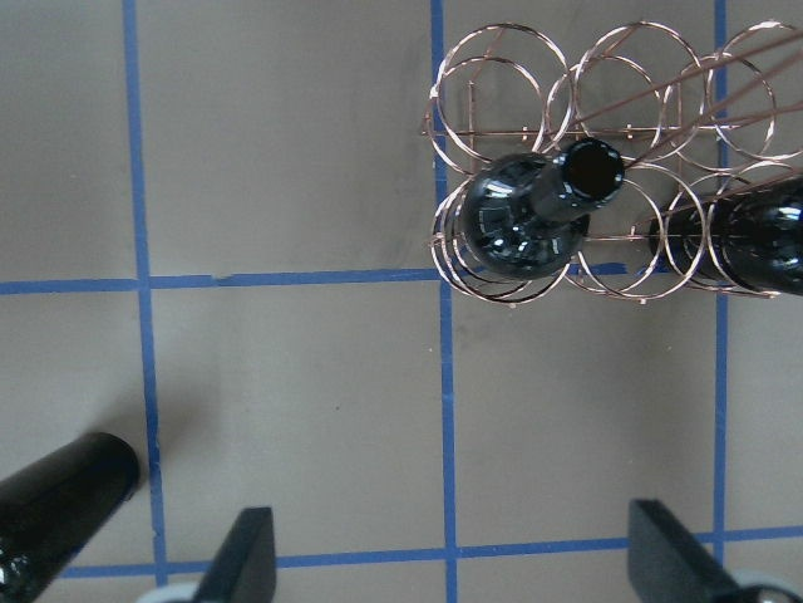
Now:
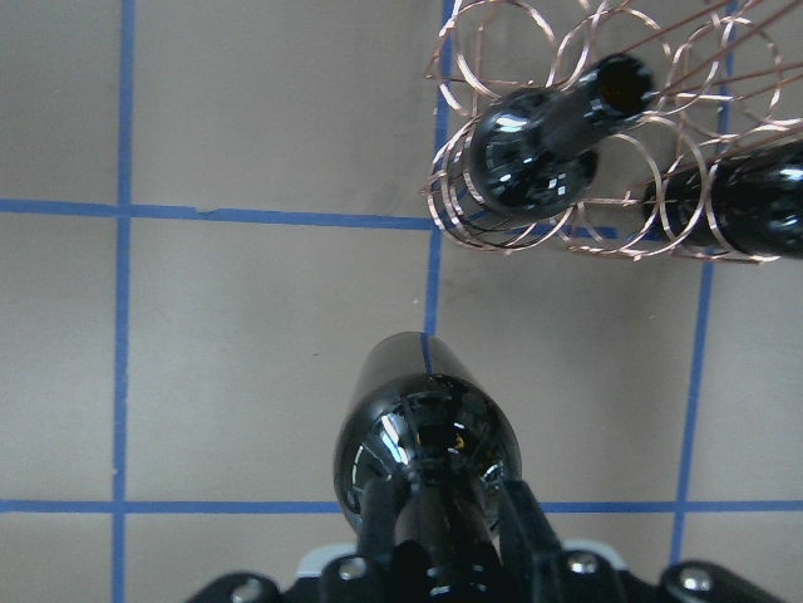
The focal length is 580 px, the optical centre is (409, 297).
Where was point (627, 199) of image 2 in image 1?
[633, 234]
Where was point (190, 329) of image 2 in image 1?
[215, 393]
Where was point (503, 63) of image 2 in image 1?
[499, 112]
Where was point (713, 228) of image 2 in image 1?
[717, 266]
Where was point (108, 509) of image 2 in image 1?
[151, 571]
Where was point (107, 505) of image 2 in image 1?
[150, 567]
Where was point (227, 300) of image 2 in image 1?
[248, 363]
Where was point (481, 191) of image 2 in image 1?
[477, 252]
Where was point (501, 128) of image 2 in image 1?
[491, 194]
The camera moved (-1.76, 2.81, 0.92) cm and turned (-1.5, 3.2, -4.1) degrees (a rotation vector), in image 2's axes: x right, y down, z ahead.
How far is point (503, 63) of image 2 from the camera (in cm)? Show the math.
Same point in image 1: (499, 112)
Lens distortion: small
Without the rotation = (499, 112) rotated by (1.5, -3.2, 4.1) degrees = (480, 102)
Shift in y = 102 - 63 = 39 px
Pixels from centre = 102 - 297 = -195 px
Depth = (focal length * move down - pixels from centre * move ahead) / shift = (580 * 2.81 - (-195) * 0.92) / 39 = (1629.8 - (-179.4)) / 39 = 1809.2 / 39 = 46.4 cm
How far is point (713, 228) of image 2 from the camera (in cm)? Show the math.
Same point in image 1: (717, 266)
Lens distortion: small
Without the rotation = (717, 266) rotated by (1.5, -3.2, 4.1) degrees = (679, 272)
Shift in y = 272 - 228 = 44 px
Pixels from centre = 272 - 297 = -25 px
Depth = (focal length * move down - pixels from centre * move ahead) / shift = (580 * 2.81 - (-25) * 0.92) / 44 = (1629.8 - (-23)) / 44 = 1652.8 / 44 = 37.6 cm
